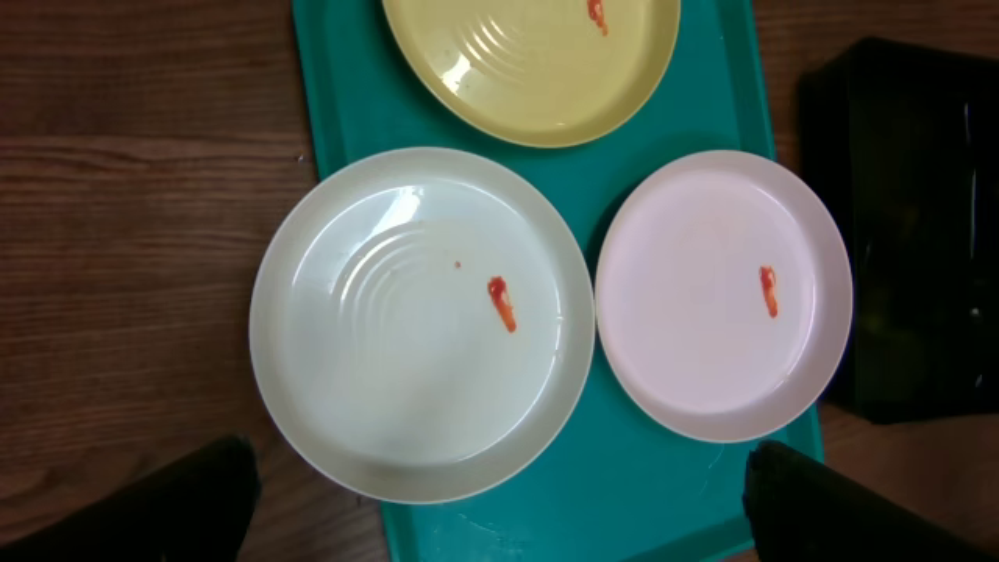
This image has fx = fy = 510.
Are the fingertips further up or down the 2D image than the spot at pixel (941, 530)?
up

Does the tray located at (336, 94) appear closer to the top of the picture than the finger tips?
yes

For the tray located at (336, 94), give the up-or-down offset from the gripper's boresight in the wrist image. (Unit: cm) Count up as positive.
+4.2

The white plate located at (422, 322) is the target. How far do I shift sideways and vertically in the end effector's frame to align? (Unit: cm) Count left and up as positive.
+4.3, -7.2

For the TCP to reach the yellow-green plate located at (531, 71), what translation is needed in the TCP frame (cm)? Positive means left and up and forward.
-1.9, +5.2, +26.3

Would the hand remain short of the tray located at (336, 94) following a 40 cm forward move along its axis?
no

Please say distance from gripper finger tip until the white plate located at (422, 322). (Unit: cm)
19.3

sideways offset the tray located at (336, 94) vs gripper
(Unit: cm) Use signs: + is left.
+9.2

